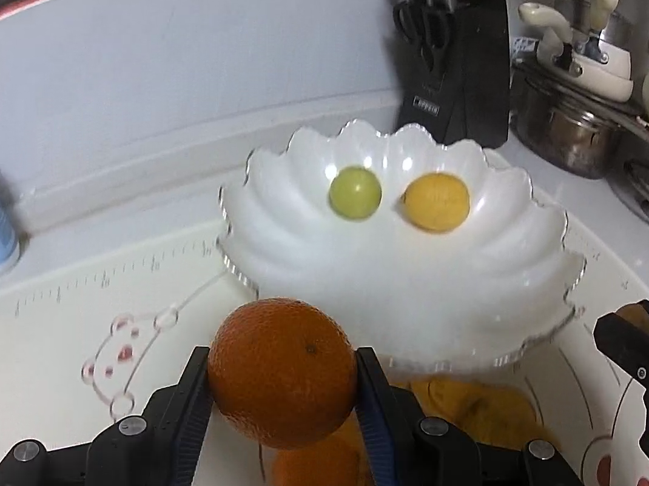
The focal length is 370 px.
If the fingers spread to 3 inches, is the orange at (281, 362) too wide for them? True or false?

false

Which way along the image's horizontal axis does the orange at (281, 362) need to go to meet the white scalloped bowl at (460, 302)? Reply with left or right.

right

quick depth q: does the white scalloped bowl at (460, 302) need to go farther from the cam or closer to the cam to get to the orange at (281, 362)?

closer

